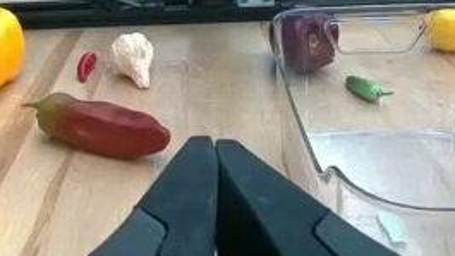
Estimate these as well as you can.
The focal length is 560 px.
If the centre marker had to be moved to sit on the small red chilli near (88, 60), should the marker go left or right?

left

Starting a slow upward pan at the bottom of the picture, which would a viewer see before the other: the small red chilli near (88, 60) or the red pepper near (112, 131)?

the red pepper

